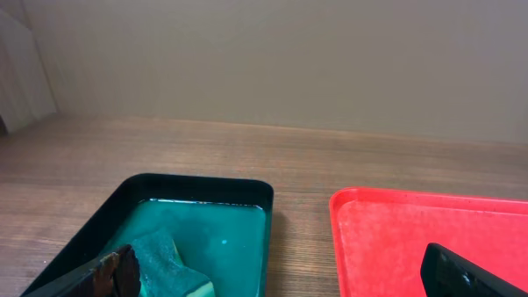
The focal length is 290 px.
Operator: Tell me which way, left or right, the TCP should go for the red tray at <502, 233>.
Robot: right
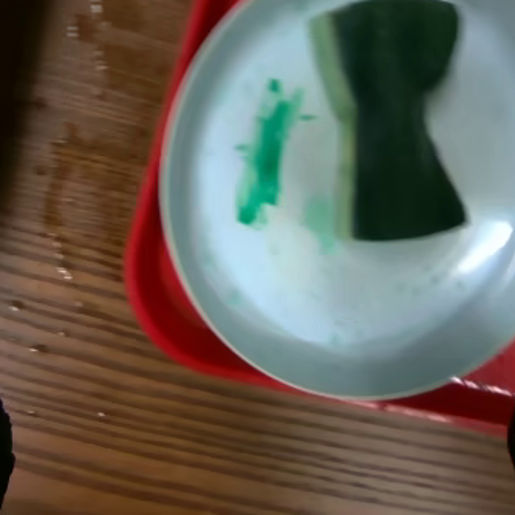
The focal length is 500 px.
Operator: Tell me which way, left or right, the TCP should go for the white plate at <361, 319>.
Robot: right
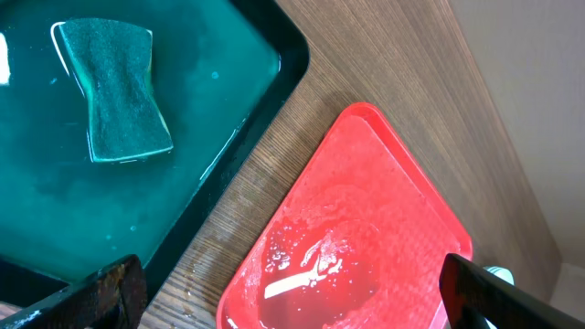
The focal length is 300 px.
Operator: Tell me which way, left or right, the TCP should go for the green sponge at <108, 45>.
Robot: left
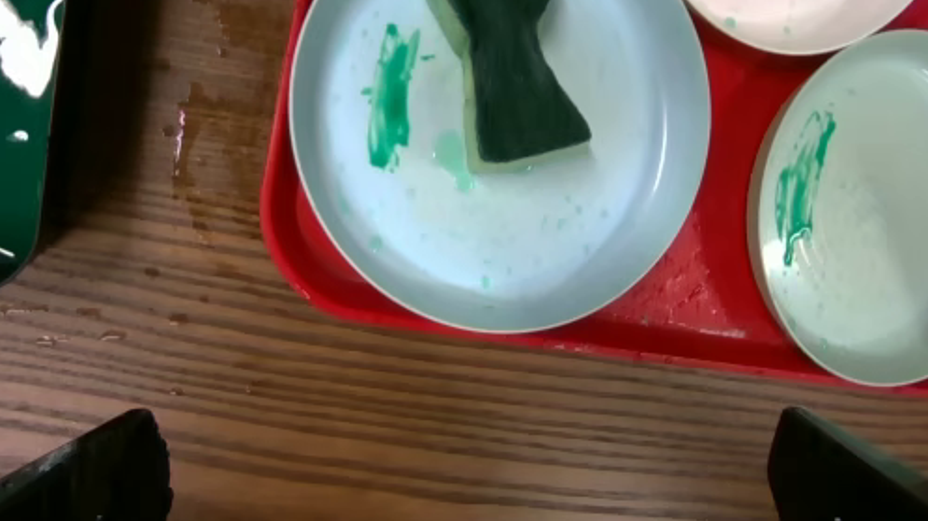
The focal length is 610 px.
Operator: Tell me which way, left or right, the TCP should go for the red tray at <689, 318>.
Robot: right
